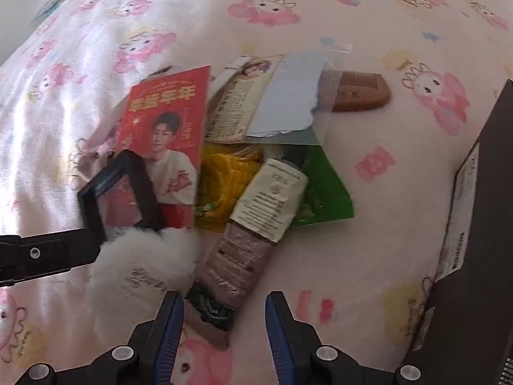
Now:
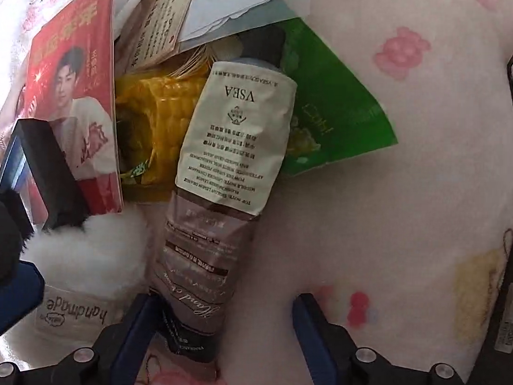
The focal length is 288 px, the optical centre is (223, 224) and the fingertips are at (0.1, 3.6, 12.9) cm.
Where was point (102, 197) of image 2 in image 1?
[178, 217]
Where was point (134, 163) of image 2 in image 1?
[202, 202]
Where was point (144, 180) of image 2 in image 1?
[207, 214]
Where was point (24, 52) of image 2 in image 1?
[117, 92]
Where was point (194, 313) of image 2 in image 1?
[228, 293]
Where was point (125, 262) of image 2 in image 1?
[183, 260]
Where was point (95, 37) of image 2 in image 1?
[192, 113]
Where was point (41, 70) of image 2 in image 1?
[139, 117]
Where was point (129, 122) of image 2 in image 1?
[205, 177]
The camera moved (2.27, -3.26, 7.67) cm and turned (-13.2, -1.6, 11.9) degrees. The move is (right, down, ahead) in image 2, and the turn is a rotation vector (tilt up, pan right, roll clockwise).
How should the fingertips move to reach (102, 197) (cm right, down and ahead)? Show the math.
In image 1: (178, 217)
Lens distortion: too large to triangulate
Depth by eye ≈ 12.0 cm
Right of the camera ≈ -5.4 cm
Down from the camera ≈ -1.2 cm
Offset = (right, down, depth) - fingertips = (-5.4, -1.2, 12.0) - (0.1, 3.6, 12.9) = (-5.5, -4.8, -0.9) cm
Is that point where the fingertips would close? no
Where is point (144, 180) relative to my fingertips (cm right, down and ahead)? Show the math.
In image 1: (207, 214)
Lens distortion: small
Corrected for the turn = (207, 214) rotated by (13.2, 1.6, -11.9) degrees = (206, 149)
Disparity in x = 206 - 144 = 62 px
Pixels from centre = 206 - 223 = -17 px
Depth = (focal length · move right - pixels from centre · move ahead) / disparity = (288 · 2.27 - (-17) · 7.67) / 62 = (653.76 - (-130.39)) / 62 = 784.15 / 62 = 12.6 cm
Right of the camera ≈ -3.6 cm
Down from the camera ≈ -2.0 cm
Offset = (right, down, depth) - fingertips = (-3.6, -2.0, 12.6) - (0.1, 3.6, 12.9) = (-3.7, -5.6, -0.3) cm
Is that point where the fingertips would close? no
